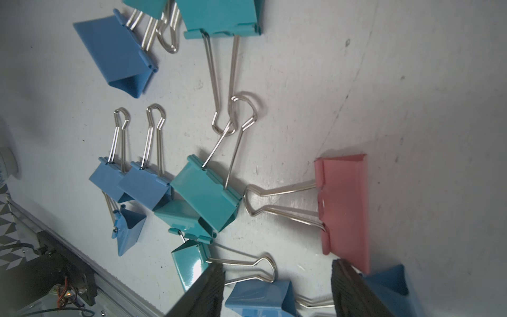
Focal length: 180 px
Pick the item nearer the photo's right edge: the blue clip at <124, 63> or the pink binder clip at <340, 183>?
the pink binder clip

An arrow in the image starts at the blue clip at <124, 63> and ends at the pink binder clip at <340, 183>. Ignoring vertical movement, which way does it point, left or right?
right

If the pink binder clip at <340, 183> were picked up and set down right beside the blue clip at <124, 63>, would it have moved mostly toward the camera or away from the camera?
away from the camera

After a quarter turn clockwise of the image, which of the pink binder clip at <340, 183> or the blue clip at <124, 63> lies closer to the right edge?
the blue clip

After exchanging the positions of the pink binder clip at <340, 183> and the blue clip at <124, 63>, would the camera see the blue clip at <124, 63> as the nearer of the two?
yes

